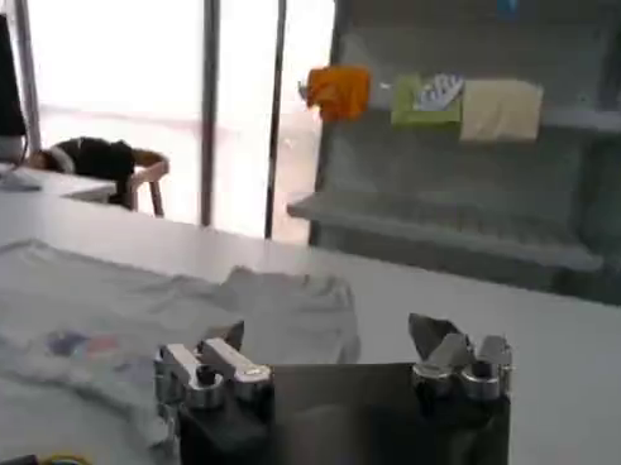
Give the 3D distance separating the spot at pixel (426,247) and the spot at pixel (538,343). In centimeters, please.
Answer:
108.0cm
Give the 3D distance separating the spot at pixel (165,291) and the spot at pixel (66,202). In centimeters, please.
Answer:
53.3cm
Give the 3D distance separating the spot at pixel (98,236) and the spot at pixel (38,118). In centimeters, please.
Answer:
226.8cm
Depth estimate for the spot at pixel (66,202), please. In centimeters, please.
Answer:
93.2cm
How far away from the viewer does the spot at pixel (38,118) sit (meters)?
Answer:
2.508m
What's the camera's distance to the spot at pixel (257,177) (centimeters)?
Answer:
205.1cm
